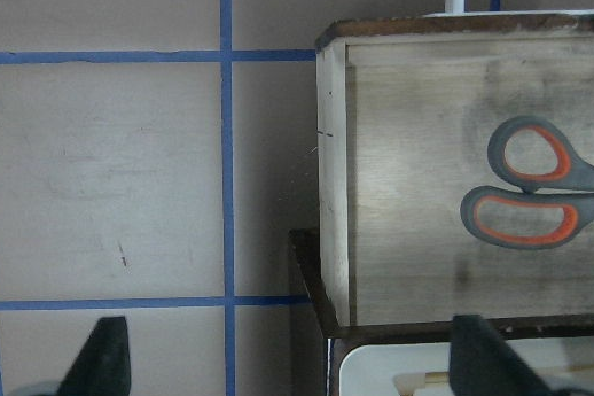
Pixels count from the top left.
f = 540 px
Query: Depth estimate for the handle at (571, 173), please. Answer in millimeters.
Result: 375 millimetres
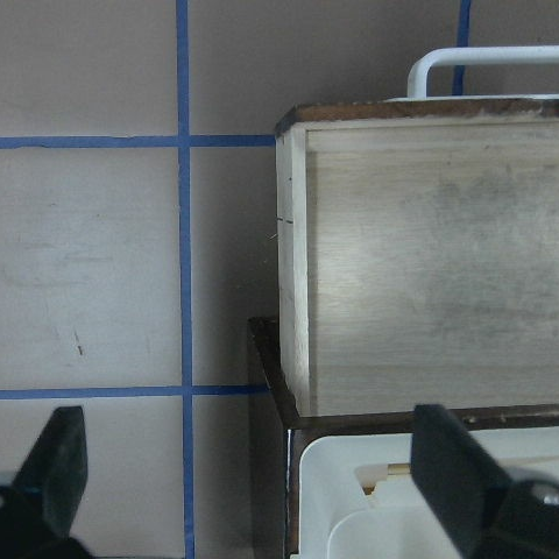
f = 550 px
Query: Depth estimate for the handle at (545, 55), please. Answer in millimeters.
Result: 368 millimetres
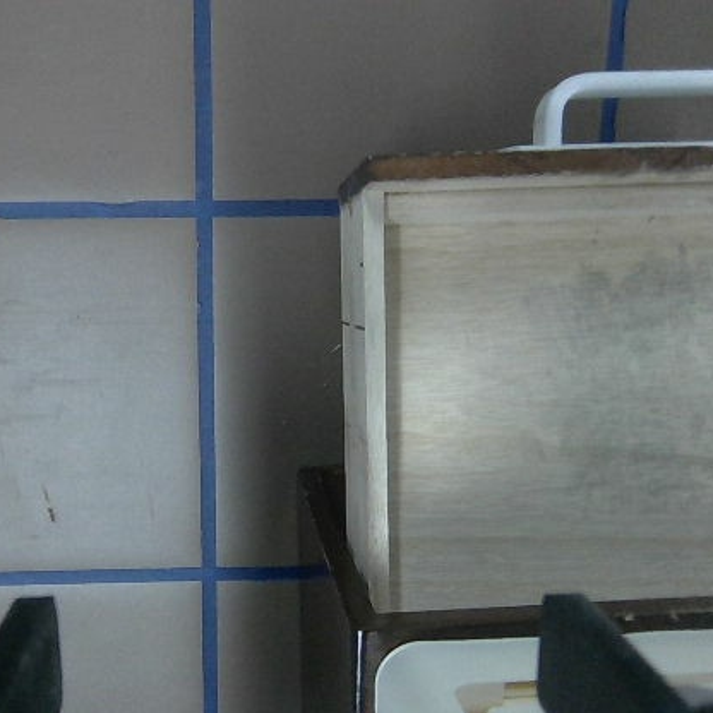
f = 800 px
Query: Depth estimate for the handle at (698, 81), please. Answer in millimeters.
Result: 375 millimetres
